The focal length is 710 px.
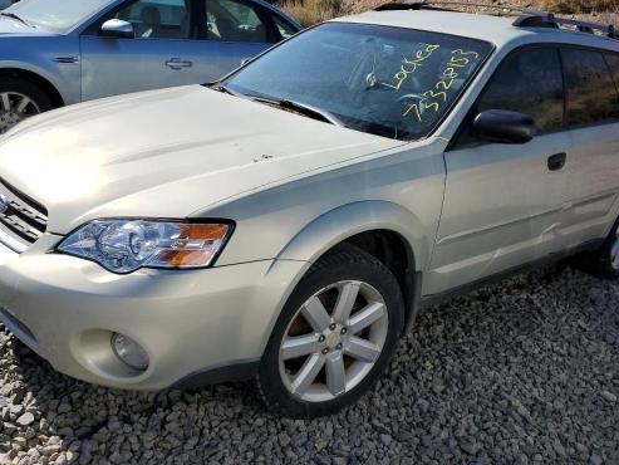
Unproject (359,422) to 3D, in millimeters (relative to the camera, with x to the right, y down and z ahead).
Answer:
(217, 820, 3065)

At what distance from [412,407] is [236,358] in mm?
1017

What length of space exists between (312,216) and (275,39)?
4.53 metres

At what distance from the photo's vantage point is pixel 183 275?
2420mm

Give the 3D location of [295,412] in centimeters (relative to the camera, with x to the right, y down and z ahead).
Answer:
(-6, 74, 291)

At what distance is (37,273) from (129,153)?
66 cm

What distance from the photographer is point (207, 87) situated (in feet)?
13.4

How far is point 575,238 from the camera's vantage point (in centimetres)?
428

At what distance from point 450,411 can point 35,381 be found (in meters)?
1.82

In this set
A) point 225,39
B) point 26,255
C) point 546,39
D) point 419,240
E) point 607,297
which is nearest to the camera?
point 26,255

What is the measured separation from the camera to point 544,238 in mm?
3949

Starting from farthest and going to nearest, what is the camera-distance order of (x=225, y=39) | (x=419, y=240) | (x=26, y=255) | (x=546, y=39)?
(x=225, y=39) > (x=546, y=39) > (x=419, y=240) > (x=26, y=255)

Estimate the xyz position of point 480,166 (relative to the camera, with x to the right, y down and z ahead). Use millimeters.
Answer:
(812, -314, 3336)

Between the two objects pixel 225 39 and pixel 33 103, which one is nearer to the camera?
pixel 33 103

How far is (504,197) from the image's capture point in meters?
3.49

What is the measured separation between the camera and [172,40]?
618 centimetres

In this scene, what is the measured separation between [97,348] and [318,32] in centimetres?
249

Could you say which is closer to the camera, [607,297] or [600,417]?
[600,417]

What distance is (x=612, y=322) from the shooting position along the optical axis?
4.38 metres

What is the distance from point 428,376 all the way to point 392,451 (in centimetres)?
63

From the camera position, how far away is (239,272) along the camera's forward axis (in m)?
2.50

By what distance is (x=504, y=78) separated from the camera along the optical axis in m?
3.57
